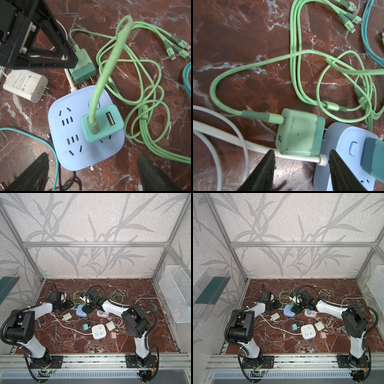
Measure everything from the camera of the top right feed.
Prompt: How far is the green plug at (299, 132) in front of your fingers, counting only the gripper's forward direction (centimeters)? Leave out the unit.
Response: 1.9

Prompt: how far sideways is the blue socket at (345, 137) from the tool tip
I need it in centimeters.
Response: right: 5.4

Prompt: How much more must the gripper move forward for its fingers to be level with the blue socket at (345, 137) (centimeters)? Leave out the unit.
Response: 3.4

